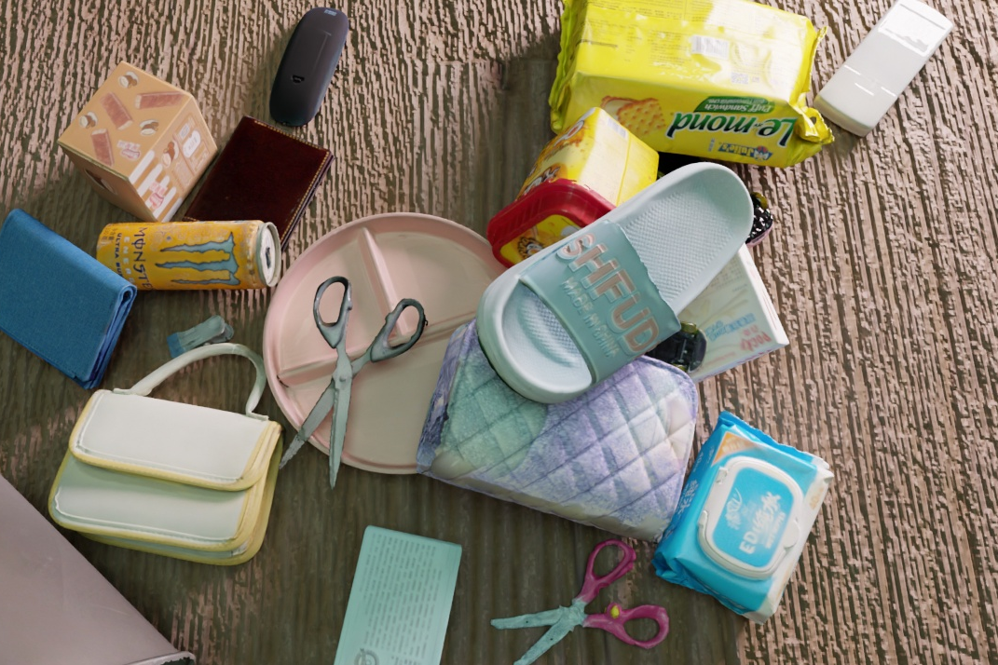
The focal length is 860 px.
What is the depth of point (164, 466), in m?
0.655
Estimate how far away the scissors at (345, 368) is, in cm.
69.2
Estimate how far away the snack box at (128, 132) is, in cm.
75.0
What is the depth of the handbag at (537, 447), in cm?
64.9
